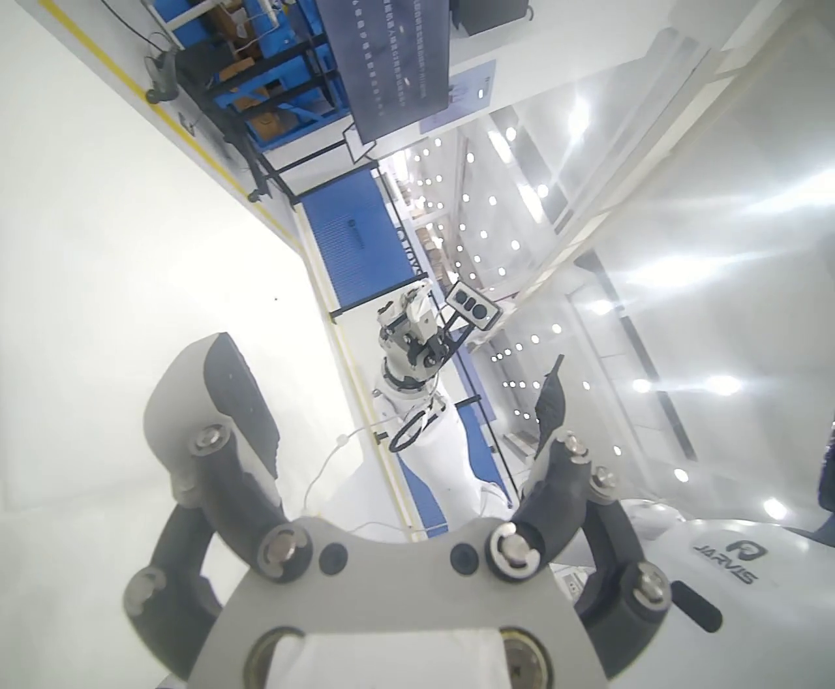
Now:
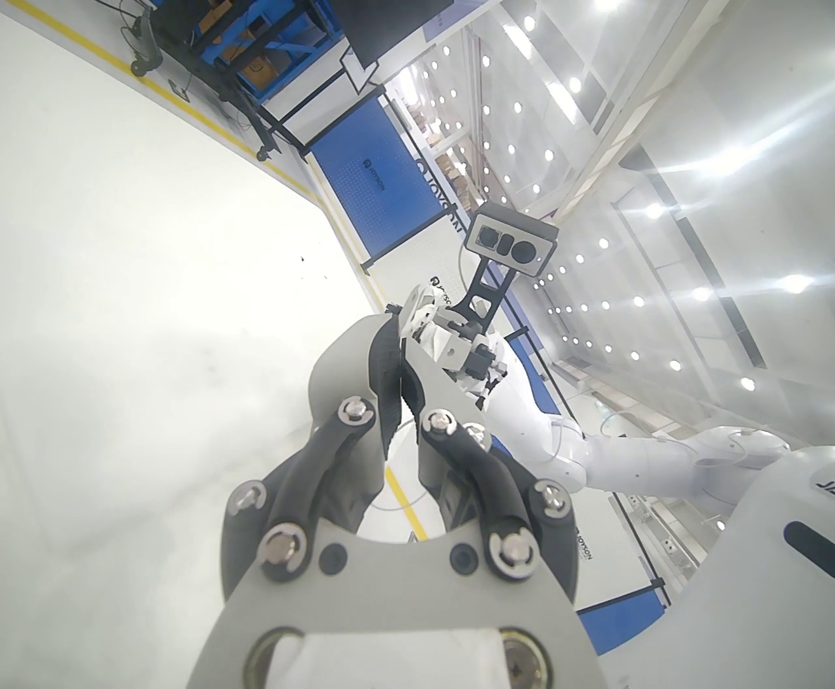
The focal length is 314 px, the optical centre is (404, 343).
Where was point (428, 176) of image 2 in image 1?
[405, 244]
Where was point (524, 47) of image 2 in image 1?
[503, 152]
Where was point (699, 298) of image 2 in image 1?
[638, 389]
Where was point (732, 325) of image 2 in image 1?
[667, 418]
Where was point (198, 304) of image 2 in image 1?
[169, 322]
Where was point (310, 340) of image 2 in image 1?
[267, 373]
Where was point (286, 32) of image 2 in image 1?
[298, 99]
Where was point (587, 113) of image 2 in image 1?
[550, 216]
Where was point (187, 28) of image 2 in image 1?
[208, 73]
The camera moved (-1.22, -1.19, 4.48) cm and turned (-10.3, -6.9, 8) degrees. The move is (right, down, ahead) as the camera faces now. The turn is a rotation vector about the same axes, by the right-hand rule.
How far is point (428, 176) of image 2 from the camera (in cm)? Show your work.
Same point in image 1: (405, 244)
Lens distortion: small
Without the rotation = (405, 244) rotated by (10.3, 6.9, -8) degrees = (425, 175)
Parallax in x = 425 − 428 = -3 px, too small to triangulate
Estimated depth ≈ 321.8 cm
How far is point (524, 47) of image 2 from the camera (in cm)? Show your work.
Same point in image 1: (503, 152)
Lens distortion: too large to triangulate
Estimated depth ≈ 461.2 cm
